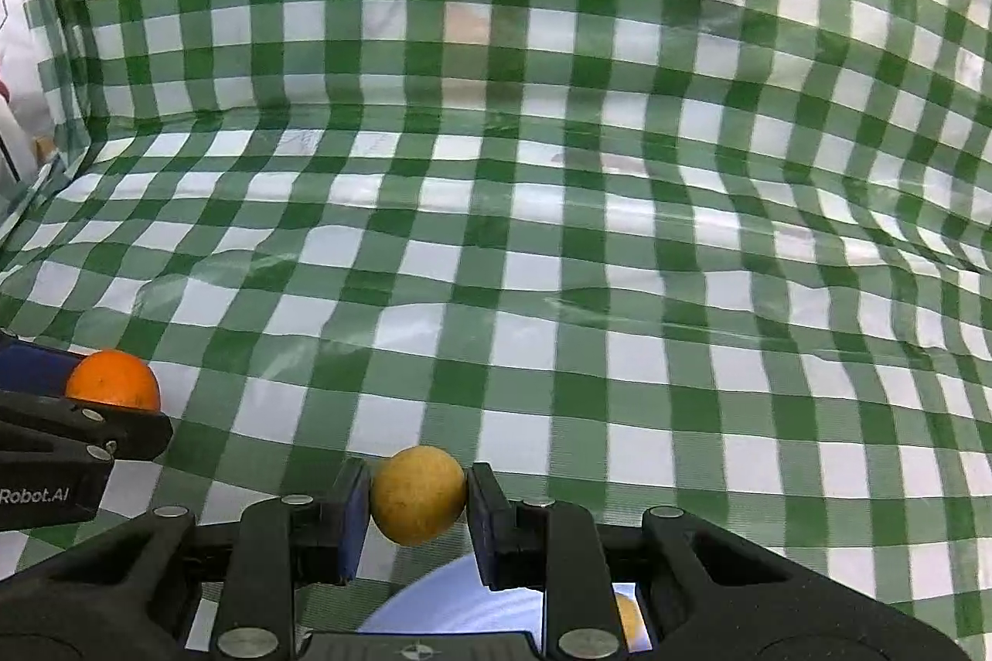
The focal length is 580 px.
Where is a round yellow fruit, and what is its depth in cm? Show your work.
Location: (417, 496)
Endpoints: (377, 524), (458, 464)
Size in pixels = √((458 − 377)² + (524 − 464)²) = 101 px
Real size ≈ 2.5 cm
Depth = focal length × real size ÷ size in pixels = 580 × 2.5 ÷ 101 = 14.4 cm
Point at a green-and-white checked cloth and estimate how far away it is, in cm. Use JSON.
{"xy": [624, 168], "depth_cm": 38.4}
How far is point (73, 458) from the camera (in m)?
0.116
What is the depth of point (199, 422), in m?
0.276
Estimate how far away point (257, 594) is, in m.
0.067
